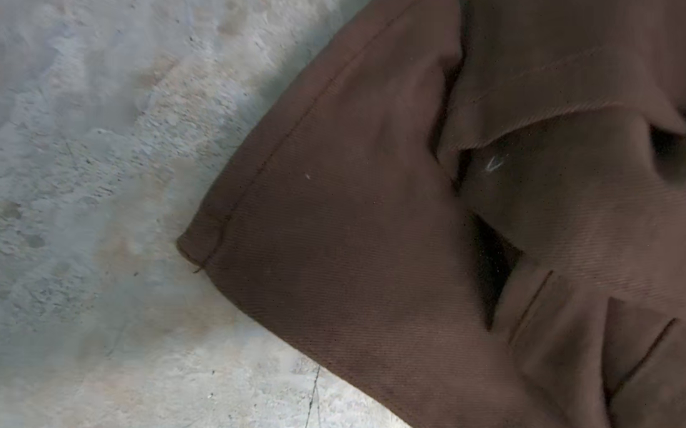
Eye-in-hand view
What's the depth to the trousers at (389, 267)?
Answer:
roughly 7.8 inches
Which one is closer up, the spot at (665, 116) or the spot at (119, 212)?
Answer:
the spot at (665, 116)
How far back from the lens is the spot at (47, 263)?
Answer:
roughly 7.2 inches
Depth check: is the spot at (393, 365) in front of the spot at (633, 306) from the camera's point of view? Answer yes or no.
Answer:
no
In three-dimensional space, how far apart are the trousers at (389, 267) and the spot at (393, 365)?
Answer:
roughly 1.7 inches
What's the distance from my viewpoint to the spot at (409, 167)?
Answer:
roughly 8.2 inches
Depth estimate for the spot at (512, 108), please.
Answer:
roughly 7.1 inches
